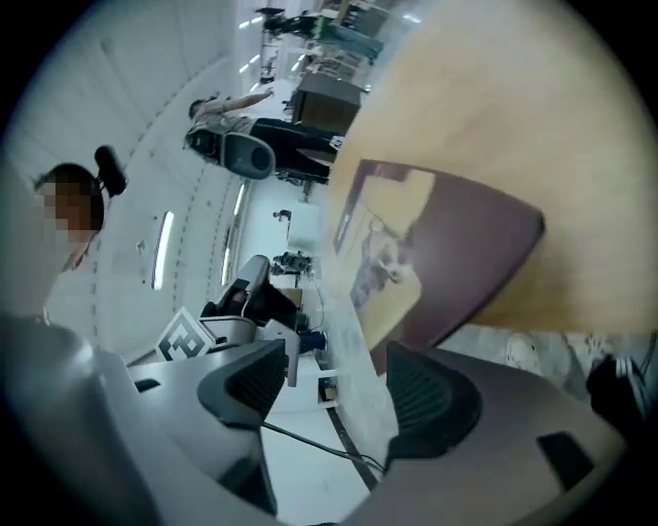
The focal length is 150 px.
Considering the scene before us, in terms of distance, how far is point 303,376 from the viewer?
1.339 m

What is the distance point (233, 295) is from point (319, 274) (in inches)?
104.15

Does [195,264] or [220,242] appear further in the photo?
[220,242]

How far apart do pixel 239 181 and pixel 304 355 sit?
630.3cm

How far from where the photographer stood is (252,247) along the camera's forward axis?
565.5 centimetres

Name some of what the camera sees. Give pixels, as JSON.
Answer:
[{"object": "book", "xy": [442, 257]}]

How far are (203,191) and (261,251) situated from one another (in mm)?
3056

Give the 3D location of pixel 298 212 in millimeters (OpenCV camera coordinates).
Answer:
(-669, -1104, 3177)

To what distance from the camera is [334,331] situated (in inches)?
68.22

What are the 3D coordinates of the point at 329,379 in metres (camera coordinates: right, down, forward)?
(-0.006, 1.400, 1.615)

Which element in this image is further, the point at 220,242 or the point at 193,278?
the point at 220,242

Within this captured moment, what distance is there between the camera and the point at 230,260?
17.087ft

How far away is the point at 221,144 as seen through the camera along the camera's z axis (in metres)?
0.798

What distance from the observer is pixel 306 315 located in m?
3.444

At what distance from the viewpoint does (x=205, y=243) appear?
11.977 ft

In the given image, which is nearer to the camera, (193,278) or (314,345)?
(314,345)

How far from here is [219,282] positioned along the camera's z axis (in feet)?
15.290

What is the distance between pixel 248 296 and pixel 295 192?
23.148 ft
